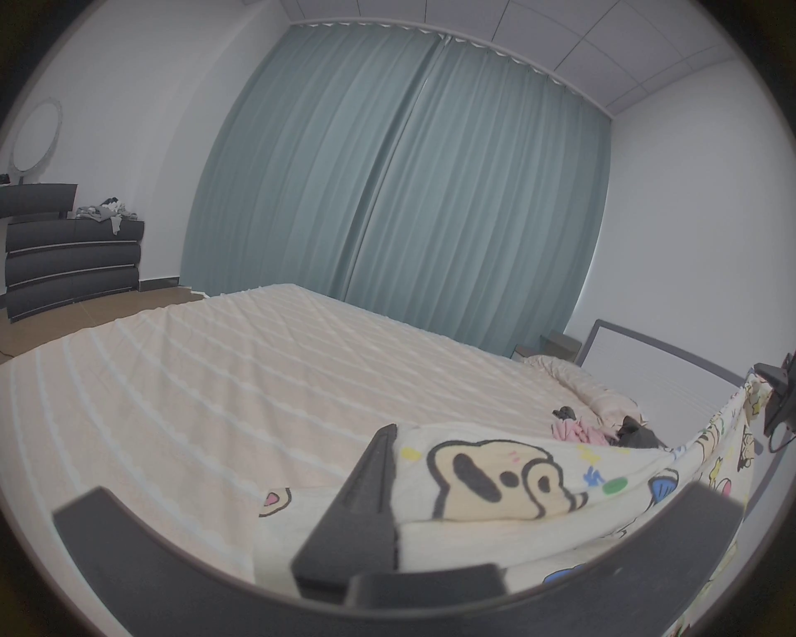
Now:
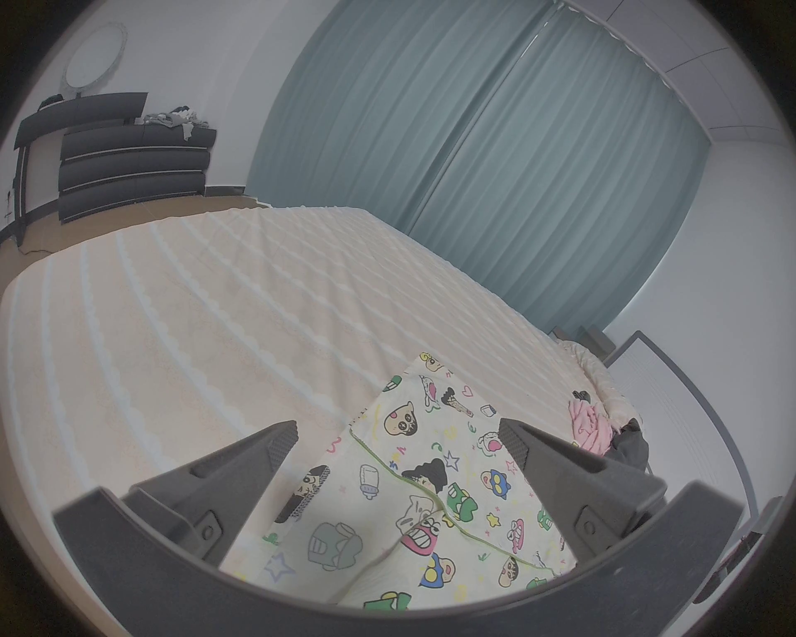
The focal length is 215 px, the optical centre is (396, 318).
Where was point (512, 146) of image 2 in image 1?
[424, 187]
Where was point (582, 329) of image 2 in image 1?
[543, 339]
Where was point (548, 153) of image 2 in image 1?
[460, 184]
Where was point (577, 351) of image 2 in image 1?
[545, 363]
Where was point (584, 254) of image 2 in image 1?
[521, 268]
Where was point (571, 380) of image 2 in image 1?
[547, 398]
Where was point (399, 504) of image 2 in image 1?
out of view
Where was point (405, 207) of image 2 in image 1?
[335, 270]
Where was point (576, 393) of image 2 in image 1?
[557, 413]
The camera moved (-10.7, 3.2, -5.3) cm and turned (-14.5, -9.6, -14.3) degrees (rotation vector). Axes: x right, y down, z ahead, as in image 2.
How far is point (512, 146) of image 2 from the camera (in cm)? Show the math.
Match in image 1: (424, 187)
Lens distortion: too large to triangulate
Depth by eye ≈ 99.6 cm
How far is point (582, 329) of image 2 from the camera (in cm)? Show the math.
Match in image 1: (543, 339)
Lens distortion: too large to triangulate
Depth by eye ≈ 141.4 cm
